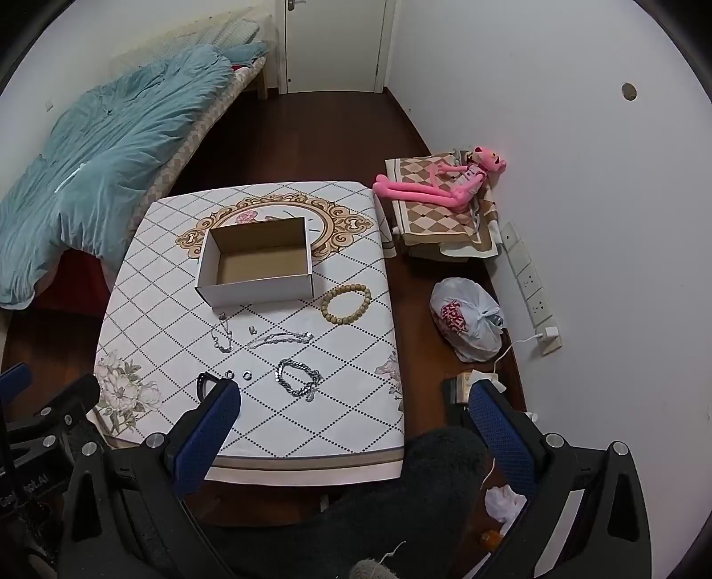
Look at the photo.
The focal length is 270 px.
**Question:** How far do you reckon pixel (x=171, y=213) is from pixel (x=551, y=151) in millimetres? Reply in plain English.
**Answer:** distance from pixel (x=171, y=213) to pixel (x=551, y=151) is roughly 1000mm

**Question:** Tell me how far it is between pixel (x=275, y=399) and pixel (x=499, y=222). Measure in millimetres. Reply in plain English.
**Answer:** Straight-line distance, pixel (x=275, y=399) to pixel (x=499, y=222): 892mm.

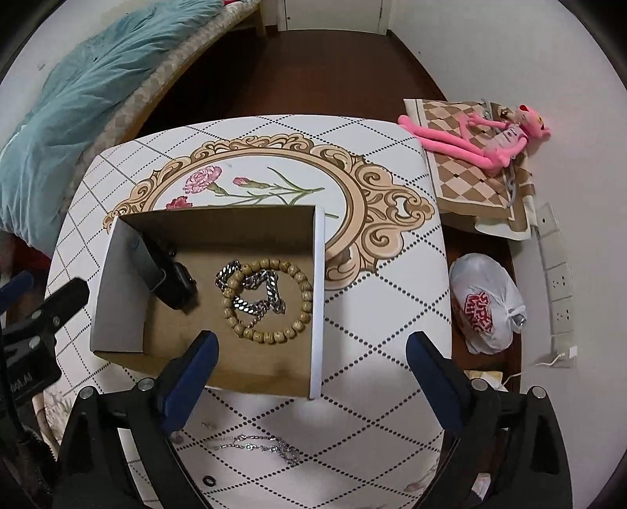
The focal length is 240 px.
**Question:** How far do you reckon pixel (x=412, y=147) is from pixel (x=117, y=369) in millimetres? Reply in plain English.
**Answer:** distance from pixel (x=412, y=147) to pixel (x=117, y=369) is roughly 440mm

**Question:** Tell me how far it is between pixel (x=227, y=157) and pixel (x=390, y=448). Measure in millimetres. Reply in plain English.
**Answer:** Straight-line distance, pixel (x=227, y=157) to pixel (x=390, y=448): 356mm.

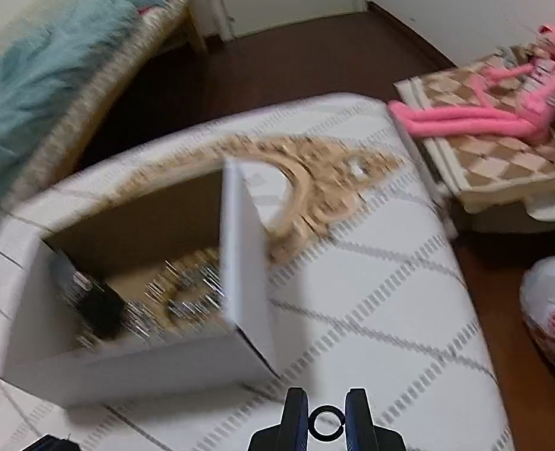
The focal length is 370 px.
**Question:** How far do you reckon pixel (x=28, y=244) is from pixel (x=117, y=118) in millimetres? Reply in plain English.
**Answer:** distance from pixel (x=28, y=244) to pixel (x=117, y=118) is roughly 1607mm

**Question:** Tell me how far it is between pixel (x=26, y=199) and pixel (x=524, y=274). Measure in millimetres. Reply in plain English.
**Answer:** Straight-line distance, pixel (x=26, y=199) to pixel (x=524, y=274): 1000mm.

